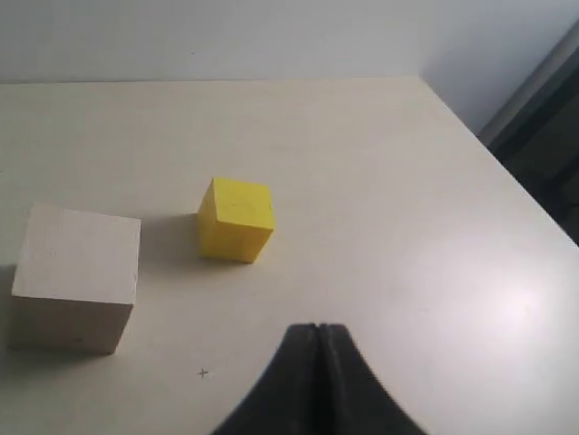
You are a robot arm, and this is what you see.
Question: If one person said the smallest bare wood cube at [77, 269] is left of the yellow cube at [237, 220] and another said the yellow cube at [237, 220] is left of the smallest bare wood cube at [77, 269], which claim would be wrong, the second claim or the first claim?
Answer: The second claim

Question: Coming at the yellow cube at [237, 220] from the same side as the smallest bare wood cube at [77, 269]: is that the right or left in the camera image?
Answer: Left

